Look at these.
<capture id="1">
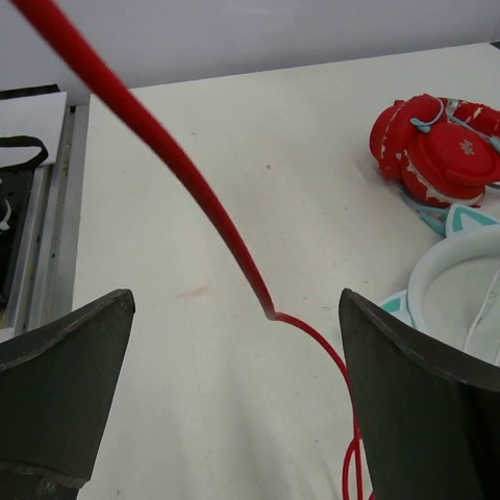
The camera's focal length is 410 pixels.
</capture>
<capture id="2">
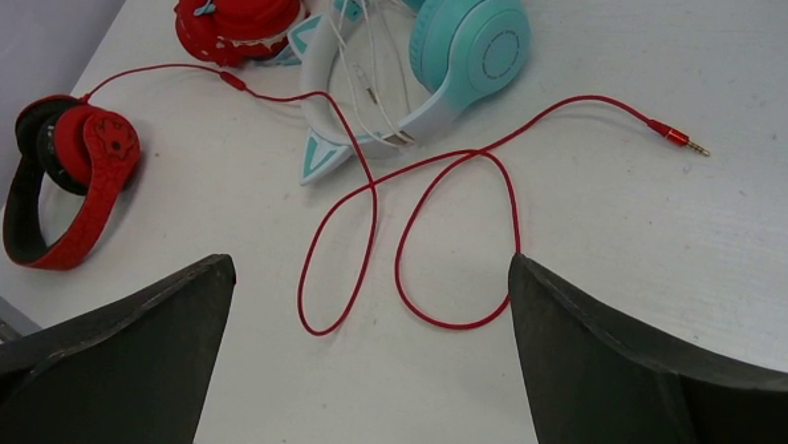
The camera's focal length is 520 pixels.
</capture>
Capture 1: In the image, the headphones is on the right.
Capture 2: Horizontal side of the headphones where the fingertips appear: right
